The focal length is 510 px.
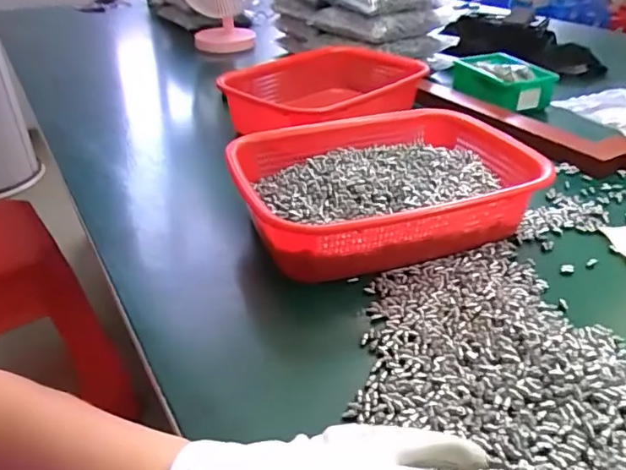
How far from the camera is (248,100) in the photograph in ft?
2.158

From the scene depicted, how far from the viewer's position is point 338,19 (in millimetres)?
888

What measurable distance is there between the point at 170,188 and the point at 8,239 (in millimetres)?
789

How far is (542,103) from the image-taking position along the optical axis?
32.00 inches

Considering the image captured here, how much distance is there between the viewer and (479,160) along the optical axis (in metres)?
0.561

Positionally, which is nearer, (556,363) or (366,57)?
(556,363)

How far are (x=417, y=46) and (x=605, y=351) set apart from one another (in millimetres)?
699

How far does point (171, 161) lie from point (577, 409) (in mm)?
1477

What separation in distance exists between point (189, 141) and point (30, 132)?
991 mm

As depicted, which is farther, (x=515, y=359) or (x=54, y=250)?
(x=54, y=250)

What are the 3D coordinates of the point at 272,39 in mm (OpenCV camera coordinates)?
(-87, -420, 1100)

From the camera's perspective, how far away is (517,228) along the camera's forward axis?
0.514 meters

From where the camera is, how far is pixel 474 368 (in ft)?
1.182

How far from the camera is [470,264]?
0.468 m

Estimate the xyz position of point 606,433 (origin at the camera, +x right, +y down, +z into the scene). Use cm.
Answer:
(17.7, 12.0, 31.5)

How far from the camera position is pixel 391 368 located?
36.6 cm

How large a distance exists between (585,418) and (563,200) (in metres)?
0.302

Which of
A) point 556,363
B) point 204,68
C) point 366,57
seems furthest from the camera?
point 204,68

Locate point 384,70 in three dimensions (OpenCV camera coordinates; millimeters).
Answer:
(116, -267, 835)

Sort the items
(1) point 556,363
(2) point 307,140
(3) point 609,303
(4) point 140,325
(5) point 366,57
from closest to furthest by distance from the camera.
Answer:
(1) point 556,363, (3) point 609,303, (2) point 307,140, (5) point 366,57, (4) point 140,325

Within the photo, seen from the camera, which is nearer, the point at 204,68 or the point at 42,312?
the point at 42,312

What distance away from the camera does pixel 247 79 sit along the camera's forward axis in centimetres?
74.5

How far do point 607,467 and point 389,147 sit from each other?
1.277 feet
